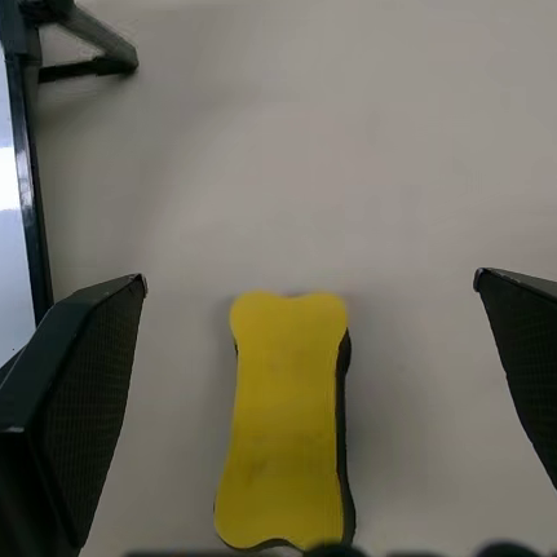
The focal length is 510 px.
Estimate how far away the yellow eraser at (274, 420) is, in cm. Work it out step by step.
Physical size ≈ 3.3 cm
Edge pixels: (231, 420), (344, 420)
Size in the image = 344 - 231 = 113 px
Depth = focal length * physical size / size in the image = 510 * 3.3 / 113 = 14.9 cm
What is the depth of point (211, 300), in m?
0.181
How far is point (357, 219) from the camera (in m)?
0.188
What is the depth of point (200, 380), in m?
0.171
